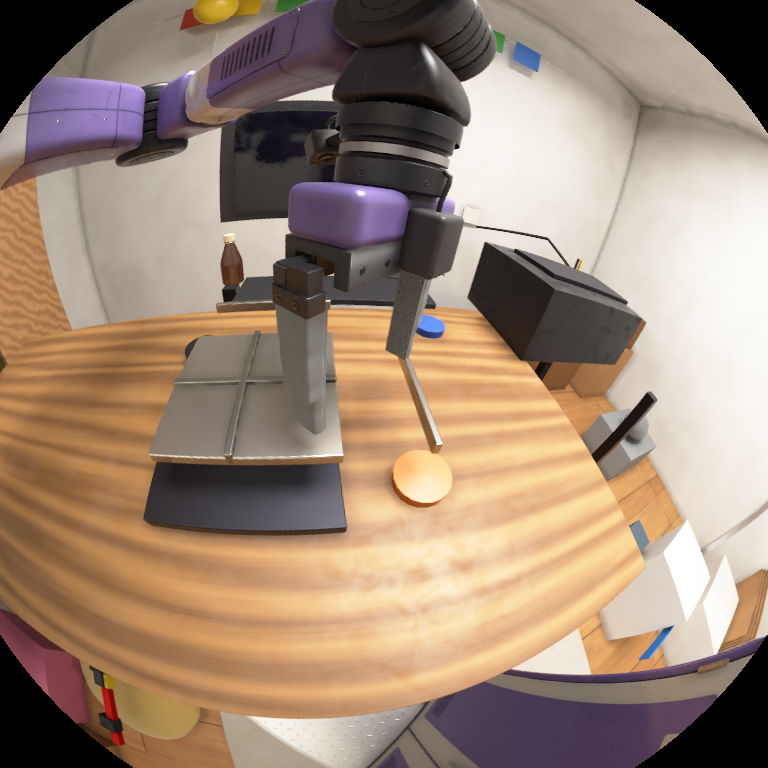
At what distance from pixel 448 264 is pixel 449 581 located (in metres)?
0.273

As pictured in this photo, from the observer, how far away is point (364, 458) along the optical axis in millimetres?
314

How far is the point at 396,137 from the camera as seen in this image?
0.297ft

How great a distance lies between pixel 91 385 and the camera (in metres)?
0.295

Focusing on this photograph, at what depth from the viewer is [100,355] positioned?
349 millimetres

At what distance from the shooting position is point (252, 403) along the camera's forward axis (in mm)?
238

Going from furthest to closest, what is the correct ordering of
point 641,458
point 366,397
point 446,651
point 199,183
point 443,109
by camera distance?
point 641,458 → point 199,183 → point 366,397 → point 446,651 → point 443,109

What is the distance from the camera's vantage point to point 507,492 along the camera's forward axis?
301 millimetres

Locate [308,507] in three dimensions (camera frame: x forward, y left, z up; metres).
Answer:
(0.241, 0.073, -0.119)

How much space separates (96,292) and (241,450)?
2278 millimetres

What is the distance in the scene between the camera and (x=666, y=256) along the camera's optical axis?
1.085m

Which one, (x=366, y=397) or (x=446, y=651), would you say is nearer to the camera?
(x=446, y=651)

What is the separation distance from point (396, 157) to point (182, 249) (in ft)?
5.941

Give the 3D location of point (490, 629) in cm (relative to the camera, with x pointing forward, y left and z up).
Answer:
(17.8, -10.3, -23.8)

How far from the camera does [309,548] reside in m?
0.226

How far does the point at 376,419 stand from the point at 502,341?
14.70 inches

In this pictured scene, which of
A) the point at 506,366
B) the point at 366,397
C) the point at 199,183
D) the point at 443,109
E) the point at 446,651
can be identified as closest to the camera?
the point at 443,109

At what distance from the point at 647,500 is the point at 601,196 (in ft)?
7.421

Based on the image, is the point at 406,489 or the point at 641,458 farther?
the point at 641,458

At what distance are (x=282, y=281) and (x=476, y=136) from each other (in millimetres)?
1788

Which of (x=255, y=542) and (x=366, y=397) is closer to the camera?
(x=255, y=542)

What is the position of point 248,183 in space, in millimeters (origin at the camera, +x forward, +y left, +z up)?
(523, 351, 519)

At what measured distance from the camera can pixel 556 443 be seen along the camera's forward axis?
1.215 feet
